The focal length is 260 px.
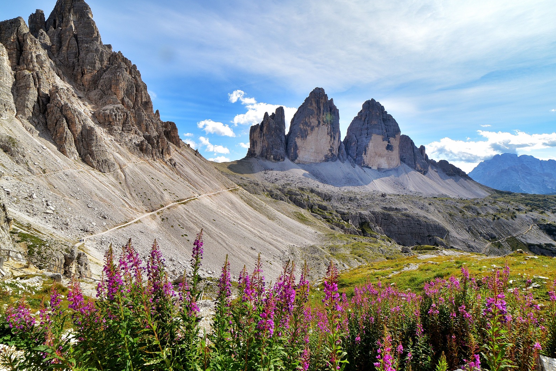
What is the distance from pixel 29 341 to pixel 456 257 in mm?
49797

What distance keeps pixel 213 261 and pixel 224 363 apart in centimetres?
5027

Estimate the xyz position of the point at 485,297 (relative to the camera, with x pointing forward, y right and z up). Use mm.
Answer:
(8460, 6618, -3581)

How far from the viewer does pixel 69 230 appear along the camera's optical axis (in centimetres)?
3926

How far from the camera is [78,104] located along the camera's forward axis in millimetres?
72723

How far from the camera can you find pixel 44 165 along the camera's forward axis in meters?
49.4

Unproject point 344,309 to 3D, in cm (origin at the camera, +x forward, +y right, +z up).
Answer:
(1093, 277, -515)

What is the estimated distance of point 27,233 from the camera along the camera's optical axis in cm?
2687

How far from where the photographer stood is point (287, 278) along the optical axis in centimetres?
609

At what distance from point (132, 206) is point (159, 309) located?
203 ft

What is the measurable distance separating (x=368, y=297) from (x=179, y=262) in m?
40.6

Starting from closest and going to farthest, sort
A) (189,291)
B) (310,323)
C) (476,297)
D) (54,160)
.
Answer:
(189,291) < (476,297) < (310,323) < (54,160)

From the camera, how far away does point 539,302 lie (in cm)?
1126

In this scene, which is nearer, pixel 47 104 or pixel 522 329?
pixel 522 329

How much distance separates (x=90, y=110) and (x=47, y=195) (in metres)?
45.6

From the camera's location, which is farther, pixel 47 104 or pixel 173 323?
pixel 47 104

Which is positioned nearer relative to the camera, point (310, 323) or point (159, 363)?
point (159, 363)

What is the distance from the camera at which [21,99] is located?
5782 cm

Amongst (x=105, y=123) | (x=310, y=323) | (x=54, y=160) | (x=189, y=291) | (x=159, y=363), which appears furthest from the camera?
(x=105, y=123)

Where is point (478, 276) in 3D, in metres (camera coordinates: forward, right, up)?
(19.43, 14.76, -6.67)

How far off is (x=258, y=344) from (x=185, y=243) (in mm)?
54580

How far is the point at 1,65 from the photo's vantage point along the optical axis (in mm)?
56372

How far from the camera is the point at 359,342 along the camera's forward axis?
348 inches
